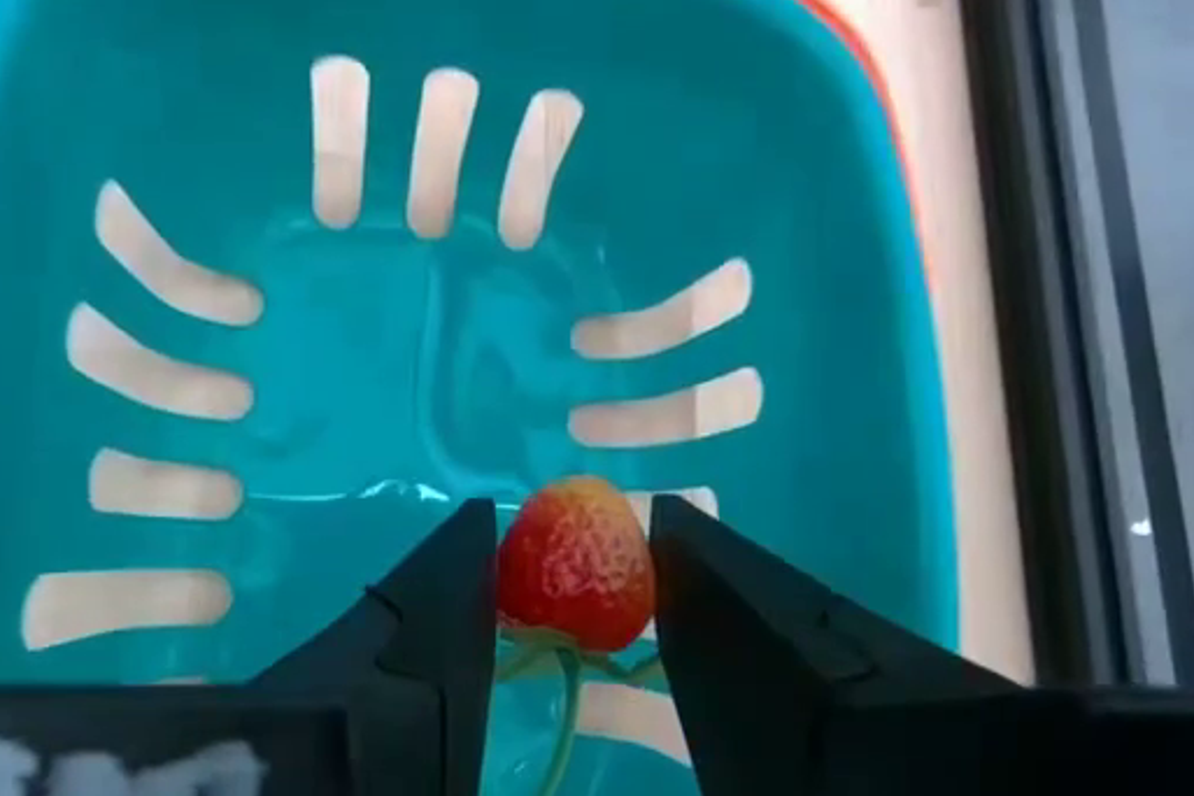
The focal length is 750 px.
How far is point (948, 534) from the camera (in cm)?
12.4
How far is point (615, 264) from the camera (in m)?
0.22
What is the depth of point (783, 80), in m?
0.15
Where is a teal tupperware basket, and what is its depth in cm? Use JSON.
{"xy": [406, 357], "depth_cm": 21.2}
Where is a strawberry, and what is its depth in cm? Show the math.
Position in the image: (576, 573)
Opposite edges: (577, 478), (577, 643)
Size in the image = 643 - 478 = 165 px
Real size ~ 2.2 cm
Distance from the camera = focal length * real size / size in the image = 750 * 2.2 / 165 = 10.0 cm
